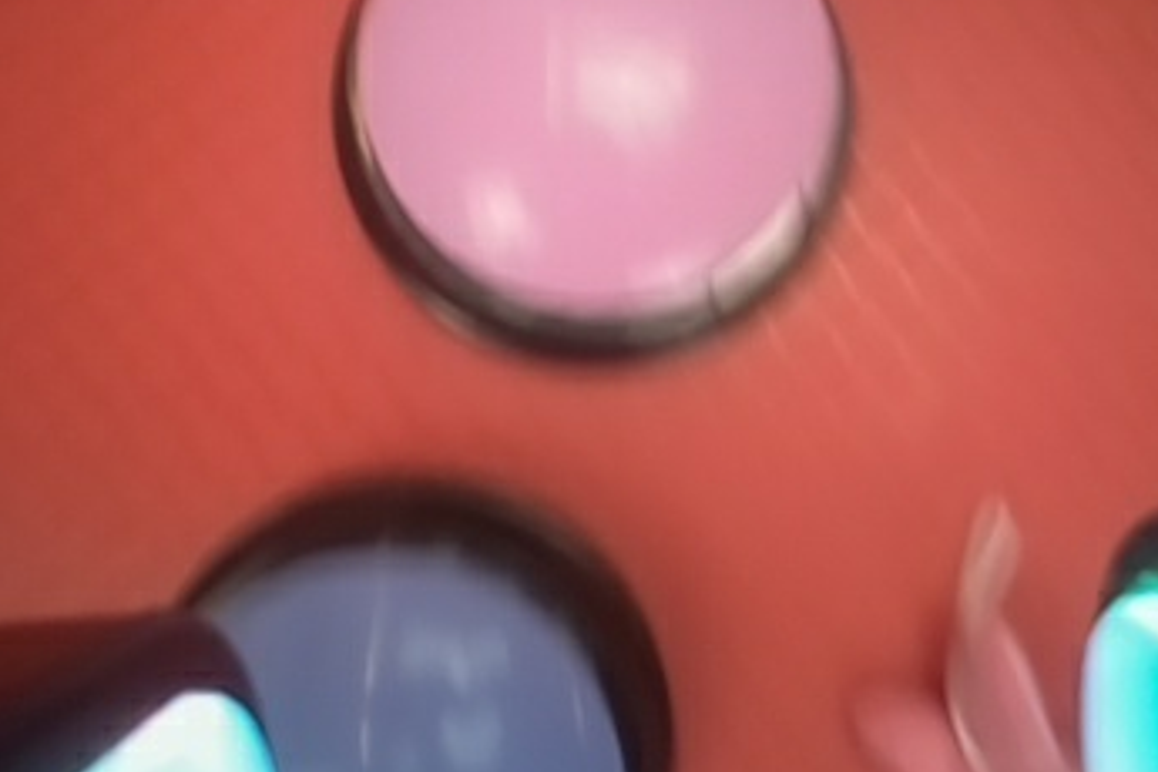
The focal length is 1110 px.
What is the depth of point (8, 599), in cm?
18.0
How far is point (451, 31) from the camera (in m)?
0.16
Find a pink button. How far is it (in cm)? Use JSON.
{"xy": [595, 65], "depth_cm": 16.1}
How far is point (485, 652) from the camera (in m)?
0.15
